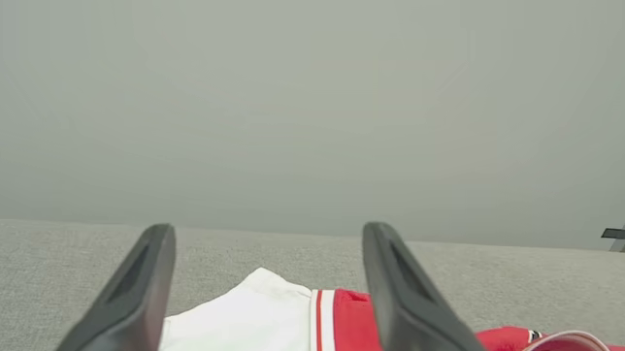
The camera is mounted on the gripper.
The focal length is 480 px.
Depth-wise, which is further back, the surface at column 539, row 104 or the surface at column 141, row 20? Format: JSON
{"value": "surface at column 539, row 104"}
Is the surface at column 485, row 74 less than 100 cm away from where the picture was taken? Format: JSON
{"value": true}
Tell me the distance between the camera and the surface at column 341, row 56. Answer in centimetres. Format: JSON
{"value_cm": 65.7}
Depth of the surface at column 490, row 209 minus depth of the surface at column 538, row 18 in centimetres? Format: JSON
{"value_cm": 12.7}
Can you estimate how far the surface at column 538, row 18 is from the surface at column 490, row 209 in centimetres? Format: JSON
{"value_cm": 30.3}
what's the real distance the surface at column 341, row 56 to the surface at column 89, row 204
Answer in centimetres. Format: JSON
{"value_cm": 41.1}
